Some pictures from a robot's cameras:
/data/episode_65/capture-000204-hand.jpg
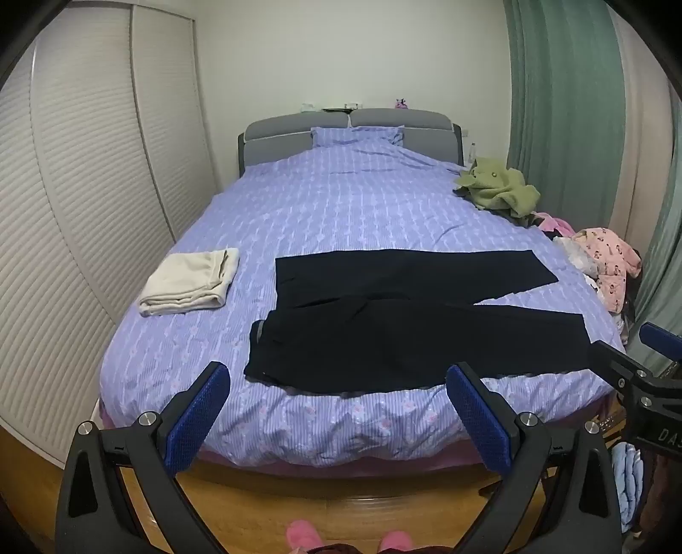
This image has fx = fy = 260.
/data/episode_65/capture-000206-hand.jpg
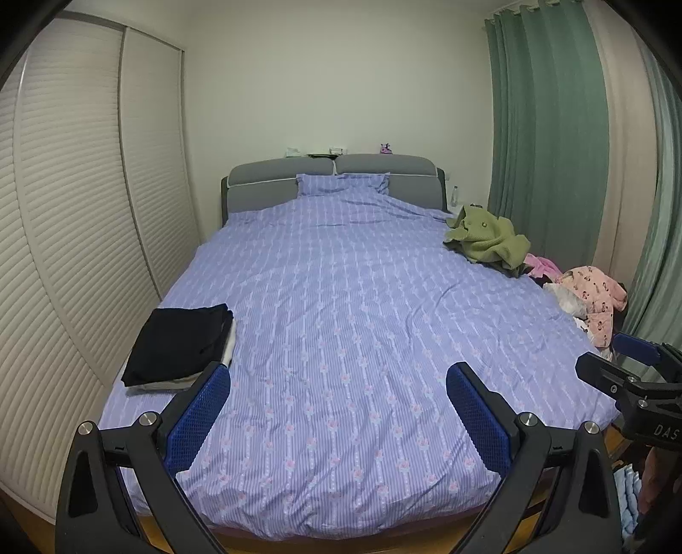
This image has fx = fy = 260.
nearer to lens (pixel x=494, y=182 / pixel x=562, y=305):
pixel x=562, y=305
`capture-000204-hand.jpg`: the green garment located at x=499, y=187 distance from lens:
102.9 cm
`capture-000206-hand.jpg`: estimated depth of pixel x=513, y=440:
5.8 cm
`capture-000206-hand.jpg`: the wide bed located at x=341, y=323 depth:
80.3 cm
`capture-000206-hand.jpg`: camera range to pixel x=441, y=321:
80.6 cm
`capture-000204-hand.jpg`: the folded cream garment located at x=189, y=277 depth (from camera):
72.6 cm
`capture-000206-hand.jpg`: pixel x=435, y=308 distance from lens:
85.6 cm
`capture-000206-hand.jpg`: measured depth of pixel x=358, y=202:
168.8 cm
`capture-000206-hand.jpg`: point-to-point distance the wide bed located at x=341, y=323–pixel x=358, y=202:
112.5 cm
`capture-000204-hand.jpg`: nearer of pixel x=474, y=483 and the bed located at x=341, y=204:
pixel x=474, y=483
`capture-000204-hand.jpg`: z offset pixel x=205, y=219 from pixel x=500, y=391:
69.9 cm
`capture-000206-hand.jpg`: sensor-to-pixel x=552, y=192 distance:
134.7 cm
